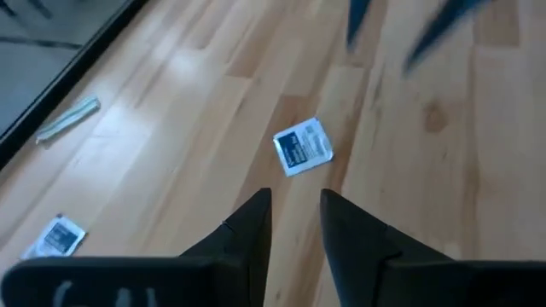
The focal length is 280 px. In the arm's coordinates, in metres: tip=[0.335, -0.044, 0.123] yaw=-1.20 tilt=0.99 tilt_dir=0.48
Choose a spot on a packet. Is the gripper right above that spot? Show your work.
Packet: pixel (303, 147)
Where the gripper would land: (316, 275)
Offset right in the image ≈ -0.002 m
Offset up in the image ≈ 0.113 m
Image right, in the arm's axes = (cos(yaw), sin(yaw)) = (cos(-1.20), sin(-1.20)) = (0.362, -0.932)
Image up, in the arm's axes = (-sin(yaw), cos(yaw)) = (0.932, 0.362)
Move = offset right · image right + offset up · image up = -0.002 · (0.362, -0.932) + 0.113 · (0.932, 0.362) = (0.105, 0.043) m
New position = tip + move = (0.335, -0.044) + (0.105, 0.043) = (0.440, -0.001) m
Distance to move = √(0.105² + 0.043²) = 0.113 m
Lined up (within 0.02 m)? 0.113 ≥ 0.02, so no
